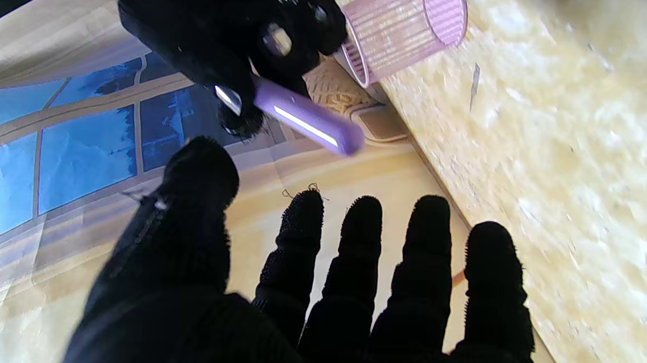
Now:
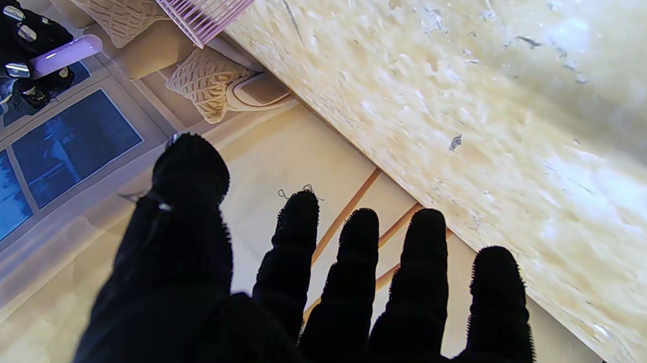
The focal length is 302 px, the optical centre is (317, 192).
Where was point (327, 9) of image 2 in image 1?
[546, 100]
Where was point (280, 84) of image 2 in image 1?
[400, 124]
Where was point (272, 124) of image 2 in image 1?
[381, 164]
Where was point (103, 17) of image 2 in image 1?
hidden
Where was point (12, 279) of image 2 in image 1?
[100, 228]
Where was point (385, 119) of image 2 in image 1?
[547, 231]
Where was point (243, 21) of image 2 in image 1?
[396, 57]
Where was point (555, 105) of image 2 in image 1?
out of view
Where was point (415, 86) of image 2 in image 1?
[643, 235]
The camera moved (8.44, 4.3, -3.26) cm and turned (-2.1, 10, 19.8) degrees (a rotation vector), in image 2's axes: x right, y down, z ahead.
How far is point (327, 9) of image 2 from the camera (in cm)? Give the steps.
In image 1: (546, 100)
Lens distortion: small
With the camera's turn undone = (546, 100) rotated by (2.1, -10, -19.8) degrees = (435, 39)
Parallax in x = 435 − 327 = 108 px
Pixels from centre = 435 − 317 = 118 px
Depth = (focal length × move right − pixels from centre × move ahead) ÷ parallax = (302 × 8.44 − 118 × (-3.26)) ÷ 108 = (2548.88 − (-384.68)) ÷ 108 = 2933.56 ÷ 108 = 27.2 cm
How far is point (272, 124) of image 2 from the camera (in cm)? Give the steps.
In image 1: (381, 164)
Lens distortion: small
With the camera's turn undone = (381, 164) rotated by (2.1, -10, -19.8) degrees = (314, 143)
Parallax in x = 314 − 272 = 42 px
Pixels from centre = 314 − 317 = -3 px
Depth = (focal length × move right − pixels from centre × move ahead) ÷ parallax = (302 × 8.44 − (-3) × (-3.26)) ÷ 42 = (2548.88 − 9.78) ÷ 42 = 2539.1 ÷ 42 = 60.5 cm
